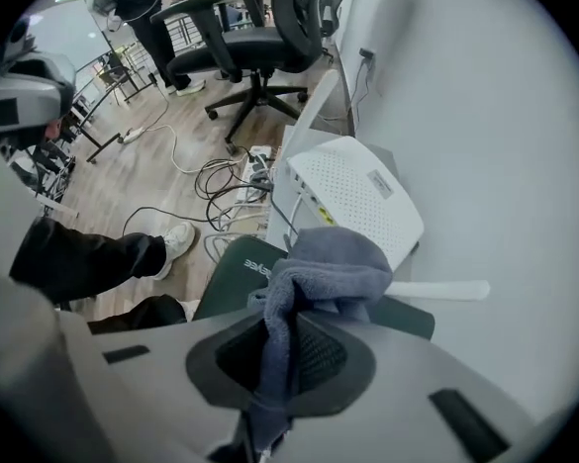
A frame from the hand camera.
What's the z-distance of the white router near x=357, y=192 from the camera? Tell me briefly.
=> 16.4 centimeters.
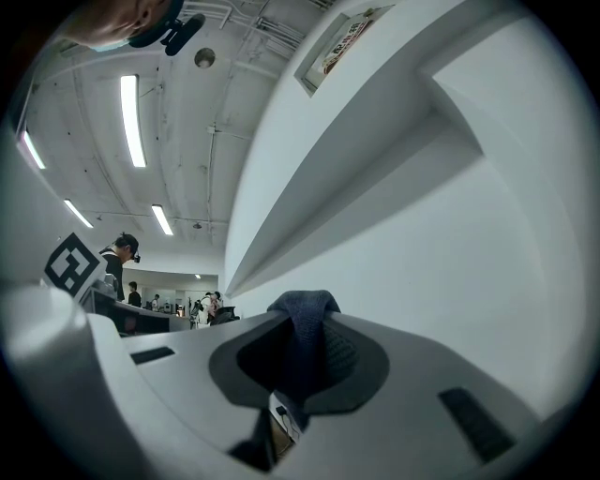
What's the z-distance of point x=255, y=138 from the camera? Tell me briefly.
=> 115.1 centimeters.
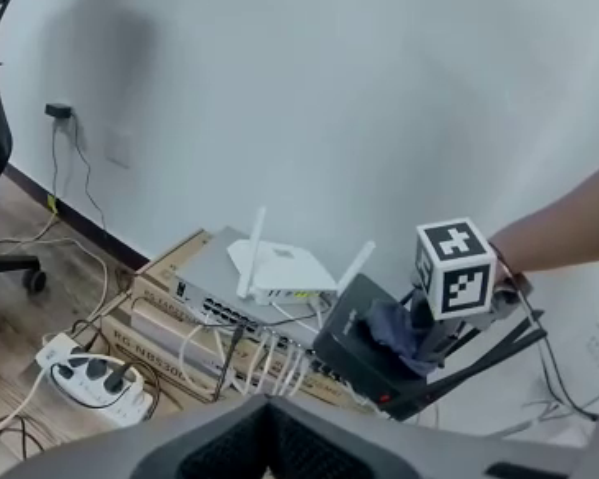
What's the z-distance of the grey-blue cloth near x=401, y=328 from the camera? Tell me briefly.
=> 33.7 centimeters.
